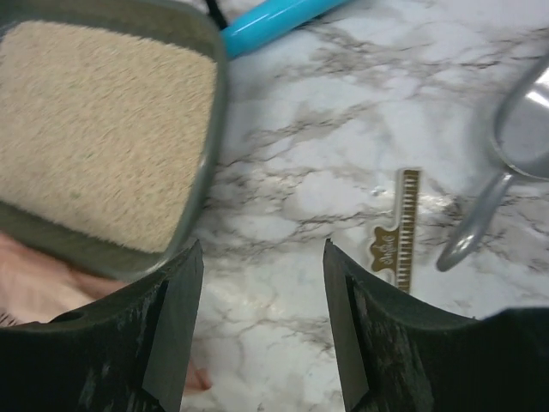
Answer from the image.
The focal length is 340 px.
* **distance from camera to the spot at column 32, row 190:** 38.9 cm
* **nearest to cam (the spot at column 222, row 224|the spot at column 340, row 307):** The spot at column 340, row 307
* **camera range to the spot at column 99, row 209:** 36.9 cm
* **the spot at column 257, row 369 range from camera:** 34.0 cm
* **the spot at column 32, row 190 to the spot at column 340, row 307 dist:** 41.7 cm
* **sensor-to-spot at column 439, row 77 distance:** 30.5 cm
